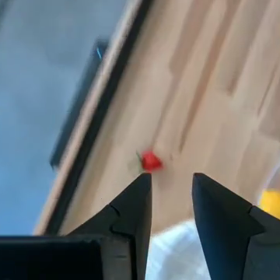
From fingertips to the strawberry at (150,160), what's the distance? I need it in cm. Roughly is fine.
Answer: 30 centimetres.
